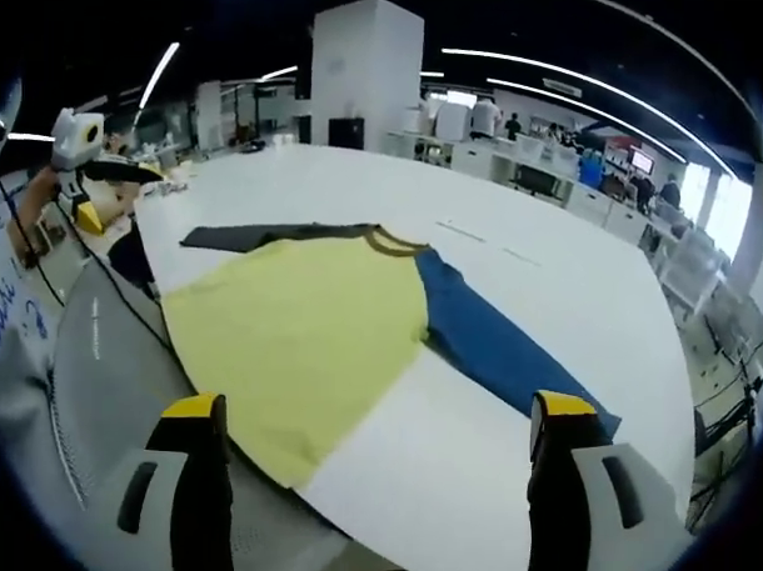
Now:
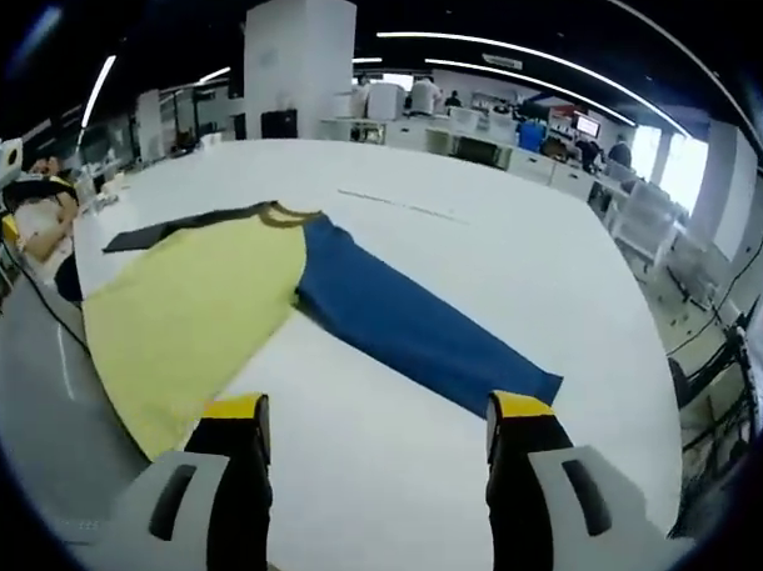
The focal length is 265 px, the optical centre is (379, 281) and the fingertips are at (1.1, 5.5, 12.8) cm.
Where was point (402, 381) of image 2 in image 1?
[519, 419]
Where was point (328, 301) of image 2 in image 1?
[457, 342]
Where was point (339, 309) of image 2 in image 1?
[466, 350]
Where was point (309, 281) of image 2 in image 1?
[437, 320]
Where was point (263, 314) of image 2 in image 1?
[396, 348]
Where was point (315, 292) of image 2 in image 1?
[446, 332]
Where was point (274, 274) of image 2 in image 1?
[398, 307]
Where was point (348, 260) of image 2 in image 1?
[463, 300]
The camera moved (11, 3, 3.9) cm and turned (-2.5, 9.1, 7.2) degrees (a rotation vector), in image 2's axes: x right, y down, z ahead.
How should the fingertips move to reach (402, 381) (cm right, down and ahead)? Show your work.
In image 1: (519, 419)
Lens distortion: too large to triangulate
Depth ~ 22.8 cm
Right of the camera ~ 2.1 cm
Down from the camera ~ 9.1 cm
From the fingertips = (right, down, depth) - fingertips = (2.1, 9.1, 22.8) - (1.1, 5.5, 12.8) = (1.0, 3.6, 10.0) cm
Between the fingers? no
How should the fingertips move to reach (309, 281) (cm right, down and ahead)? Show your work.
In image 1: (437, 320)
Lens distortion: small
With the camera's turn undone = (437, 320) rotated by (2.5, -9.1, -7.2) degrees = (398, 303)
Parallax in x = 398 - 309 = 89 px
Pixels from centre = 398 - 379 = 19 px
Depth = (focal length * move right - pixels from centre * move ahead) / parallax = (265 * 11 - 19 * 3.9) / 89 = (2915 - 74.1) / 89 = 2840.9 / 89 = 31.9 cm
Right of the camera = (x - centre x) * depth / focal length = (309 - 379) * 31.9 / 265 = -8.4 cm
Down from the camera = (y - centre y) * depth / focal length = (281 - 281) * 31.9 / 265 = 0.0 cm
From the fingertips = (right, down, depth) - fingertips = (-8.4, 0.0, 31.9) - (1.1, 5.5, 12.8) = (-9.5, -5.5, 19.1) cm
Between the fingers? no
